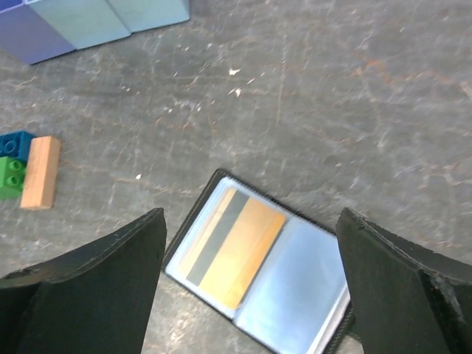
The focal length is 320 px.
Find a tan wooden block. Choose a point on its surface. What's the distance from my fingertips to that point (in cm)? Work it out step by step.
Where the fingertips would meet: pixel (250, 214), depth ≈ 15.0 cm
Tan wooden block: pixel (41, 166), depth ≈ 32.1 cm
Ahead = object depth - fingertip depth = 32.1 - 15.0 = 17.1 cm
Right of the fingertips ≈ -21.4 cm
Down from the fingertips ≈ -2.9 cm
Total distance = √(ahead² + right² + down²) = √(17.1² + (-21.4)² + (-2.9)²) = 27.5 cm
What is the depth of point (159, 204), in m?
0.298
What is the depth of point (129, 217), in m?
0.301
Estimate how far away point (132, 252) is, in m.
0.106
